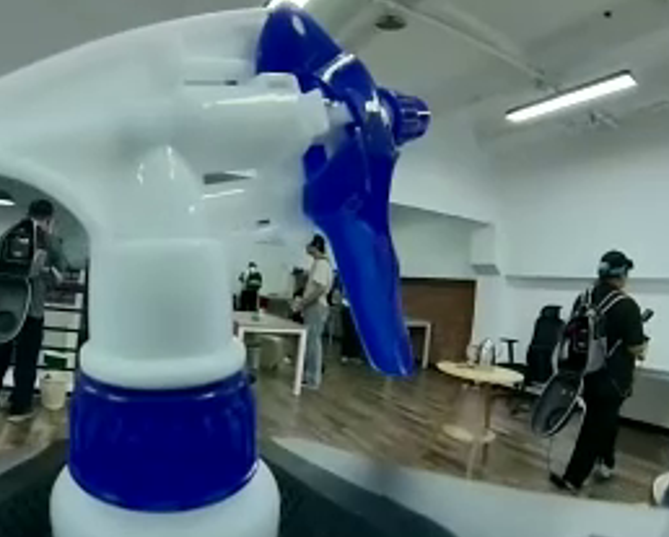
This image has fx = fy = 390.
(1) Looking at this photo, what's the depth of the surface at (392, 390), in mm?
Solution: About 4729 mm
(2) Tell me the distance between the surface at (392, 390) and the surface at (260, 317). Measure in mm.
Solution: About 1765 mm
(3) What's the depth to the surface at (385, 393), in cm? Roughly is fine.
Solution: About 459 cm
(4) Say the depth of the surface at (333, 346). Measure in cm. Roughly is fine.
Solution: About 604 cm
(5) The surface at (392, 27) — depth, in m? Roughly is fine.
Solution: About 2.34 m
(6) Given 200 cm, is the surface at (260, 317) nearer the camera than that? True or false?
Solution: False
